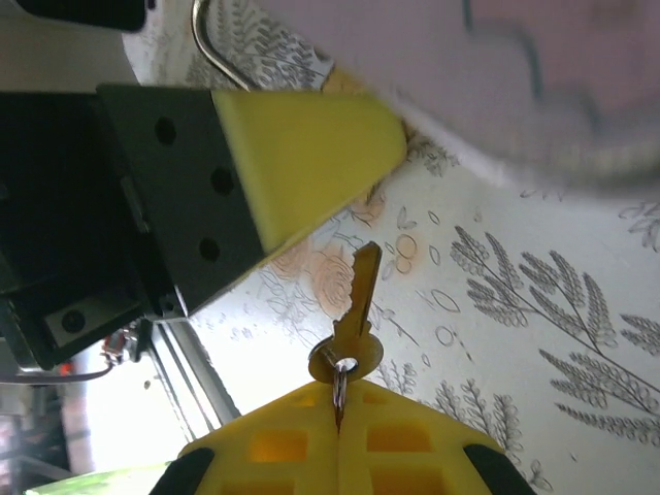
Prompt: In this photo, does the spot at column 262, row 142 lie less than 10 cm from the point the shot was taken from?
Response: Yes

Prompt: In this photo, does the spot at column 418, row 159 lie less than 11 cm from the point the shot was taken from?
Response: No

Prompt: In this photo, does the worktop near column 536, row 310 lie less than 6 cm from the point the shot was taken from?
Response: No

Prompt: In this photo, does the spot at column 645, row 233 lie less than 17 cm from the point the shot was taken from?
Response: Yes

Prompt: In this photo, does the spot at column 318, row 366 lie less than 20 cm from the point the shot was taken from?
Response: Yes

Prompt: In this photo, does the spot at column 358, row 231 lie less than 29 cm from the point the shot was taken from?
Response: Yes

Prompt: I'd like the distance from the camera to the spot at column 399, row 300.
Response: 14.3 cm

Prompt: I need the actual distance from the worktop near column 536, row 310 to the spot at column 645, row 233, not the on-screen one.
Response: 3.1 cm

